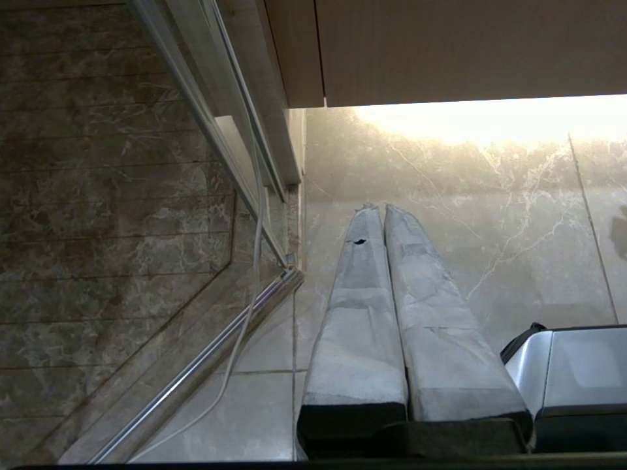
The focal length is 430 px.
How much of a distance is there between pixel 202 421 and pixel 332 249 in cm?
37.7

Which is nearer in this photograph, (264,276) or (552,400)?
(552,400)

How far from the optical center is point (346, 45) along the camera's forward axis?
577 millimetres

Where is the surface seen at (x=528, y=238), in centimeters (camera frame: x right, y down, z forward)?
(41.5, 0.9, 79.9)

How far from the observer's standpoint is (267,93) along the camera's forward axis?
0.590m

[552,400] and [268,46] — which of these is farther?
[268,46]

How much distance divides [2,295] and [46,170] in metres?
0.267

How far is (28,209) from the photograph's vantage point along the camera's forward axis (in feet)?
2.871

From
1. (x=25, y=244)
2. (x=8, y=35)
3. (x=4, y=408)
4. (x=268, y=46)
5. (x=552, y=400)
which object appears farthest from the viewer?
(x=8, y=35)

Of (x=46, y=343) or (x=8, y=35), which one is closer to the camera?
(x=46, y=343)

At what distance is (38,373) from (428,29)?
825 millimetres

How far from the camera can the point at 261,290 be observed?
769 mm

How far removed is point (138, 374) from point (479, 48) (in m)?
0.739

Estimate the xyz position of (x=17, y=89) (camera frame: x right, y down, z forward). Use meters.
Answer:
(-0.670, -0.330, 1.003)

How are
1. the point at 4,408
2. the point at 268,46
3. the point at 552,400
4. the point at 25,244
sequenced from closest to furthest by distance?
1. the point at 552,400
2. the point at 268,46
3. the point at 4,408
4. the point at 25,244

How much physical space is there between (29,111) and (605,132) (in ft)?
4.131

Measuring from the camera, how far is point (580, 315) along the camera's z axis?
2.409 ft

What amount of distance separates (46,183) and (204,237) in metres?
0.360

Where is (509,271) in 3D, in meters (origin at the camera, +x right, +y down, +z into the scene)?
(0.368, 0.070, 0.779)

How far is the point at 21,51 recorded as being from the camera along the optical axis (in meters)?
1.041

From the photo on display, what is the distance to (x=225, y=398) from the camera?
72.4 centimetres

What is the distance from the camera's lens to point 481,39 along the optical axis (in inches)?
22.18

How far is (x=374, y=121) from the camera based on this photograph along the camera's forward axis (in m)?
0.926
